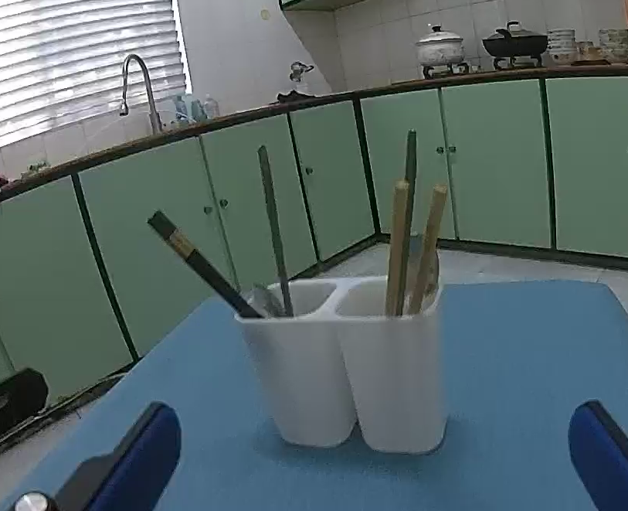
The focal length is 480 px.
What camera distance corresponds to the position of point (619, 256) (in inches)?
60.89

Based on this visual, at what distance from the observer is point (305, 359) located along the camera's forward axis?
0.345 m

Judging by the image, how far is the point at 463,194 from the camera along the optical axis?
1.994 metres

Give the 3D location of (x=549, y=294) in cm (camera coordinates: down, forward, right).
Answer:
(4.7, 52.6, 28.6)

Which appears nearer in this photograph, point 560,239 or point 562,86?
point 562,86

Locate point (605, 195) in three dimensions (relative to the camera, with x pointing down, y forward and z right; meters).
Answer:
(-0.238, 1.509, 1.073)

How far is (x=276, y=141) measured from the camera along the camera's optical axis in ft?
6.356

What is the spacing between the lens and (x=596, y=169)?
150.3cm

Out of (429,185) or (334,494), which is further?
(429,185)

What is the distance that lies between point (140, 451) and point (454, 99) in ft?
6.508

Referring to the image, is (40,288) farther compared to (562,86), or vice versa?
(562,86)

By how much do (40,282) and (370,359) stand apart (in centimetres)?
139.9

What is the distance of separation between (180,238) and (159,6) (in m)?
2.179

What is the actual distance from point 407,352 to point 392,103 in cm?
195.5

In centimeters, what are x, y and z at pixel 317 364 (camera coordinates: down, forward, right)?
(8.1, 34.6, 0.1)

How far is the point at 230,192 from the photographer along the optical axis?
180.1 cm

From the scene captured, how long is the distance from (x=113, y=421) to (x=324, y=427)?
0.841ft

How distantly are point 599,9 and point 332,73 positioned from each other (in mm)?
1643

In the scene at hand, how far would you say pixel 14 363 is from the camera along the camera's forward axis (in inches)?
51.28

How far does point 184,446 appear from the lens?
1.344 ft

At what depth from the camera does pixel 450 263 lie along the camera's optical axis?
2003 millimetres

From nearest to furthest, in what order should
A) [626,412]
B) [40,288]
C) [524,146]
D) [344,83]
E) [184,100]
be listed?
1. [626,412]
2. [40,288]
3. [524,146]
4. [184,100]
5. [344,83]

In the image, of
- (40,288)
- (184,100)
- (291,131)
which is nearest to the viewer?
(40,288)
